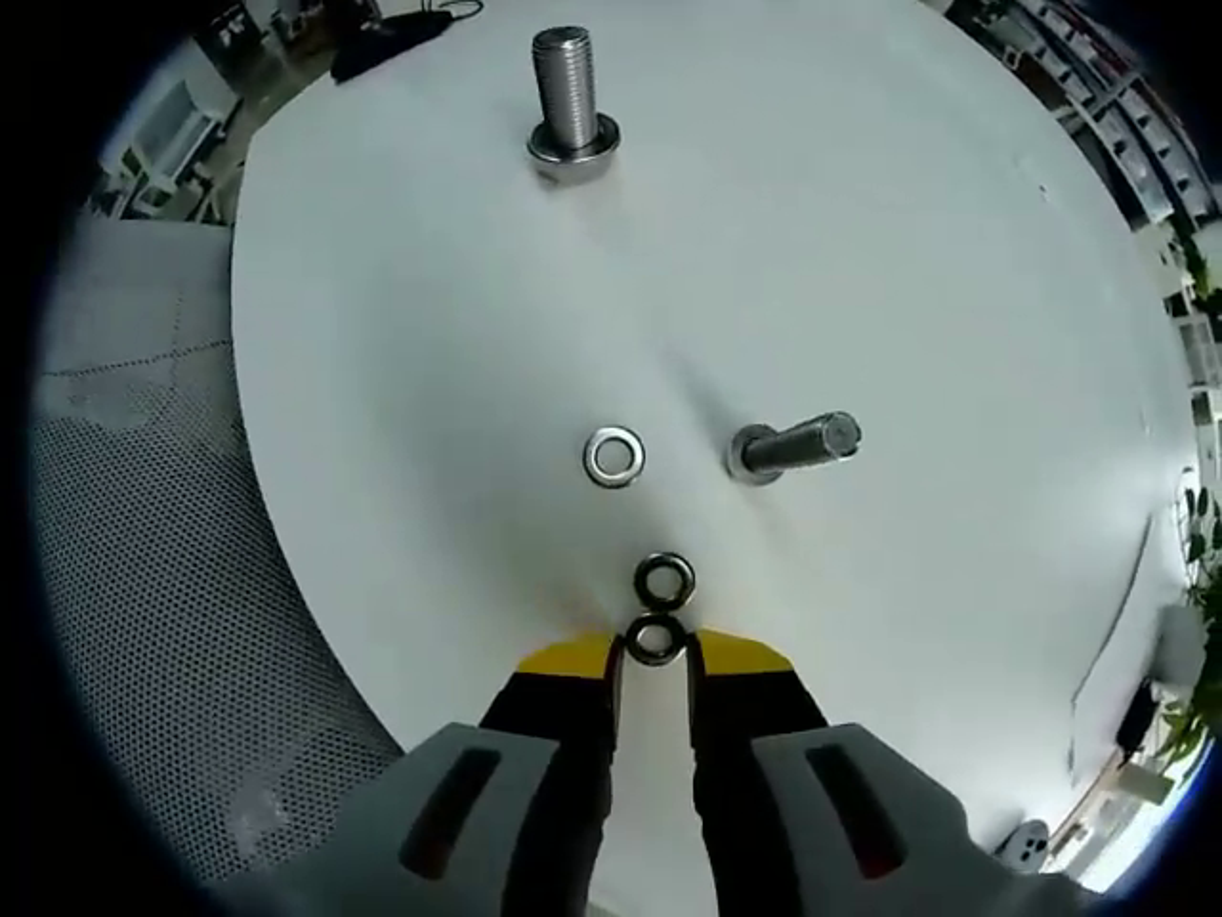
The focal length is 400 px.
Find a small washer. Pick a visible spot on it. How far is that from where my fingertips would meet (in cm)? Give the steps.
Where the fingertips would meet: pixel (667, 621), depth: about 12.8 cm
Small washer: pixel (608, 434), depth: about 12.8 cm
Forward = object depth - fingertip depth = 12.8 - 12.8 = 0.0 cm
Right of the fingertips: about -2.0 cm
Down from the fingertips: about -6.2 cm
Total distance = sqrt(forward^2 + right^2 + down^2) = sqrt(0.0^2 + (-2.0)^2 + (-6.2)^2) = 6.5 cm
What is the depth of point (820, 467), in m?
0.129
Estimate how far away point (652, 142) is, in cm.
14.0
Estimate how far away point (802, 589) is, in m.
0.125
